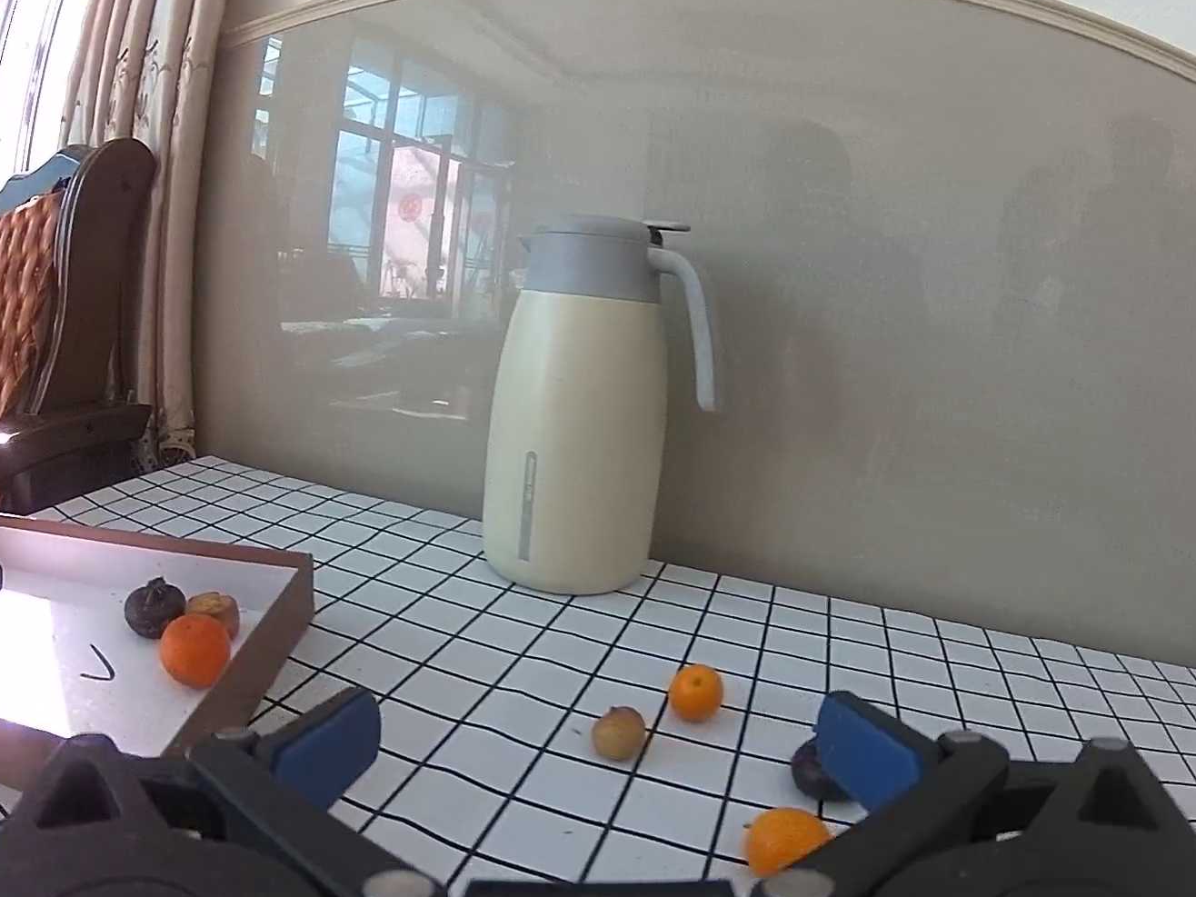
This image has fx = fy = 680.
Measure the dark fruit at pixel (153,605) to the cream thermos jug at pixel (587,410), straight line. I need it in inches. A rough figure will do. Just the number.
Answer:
12
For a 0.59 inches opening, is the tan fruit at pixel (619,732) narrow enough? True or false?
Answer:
false
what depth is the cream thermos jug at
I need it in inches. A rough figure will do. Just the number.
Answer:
18
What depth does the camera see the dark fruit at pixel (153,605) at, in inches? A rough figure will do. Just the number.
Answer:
14
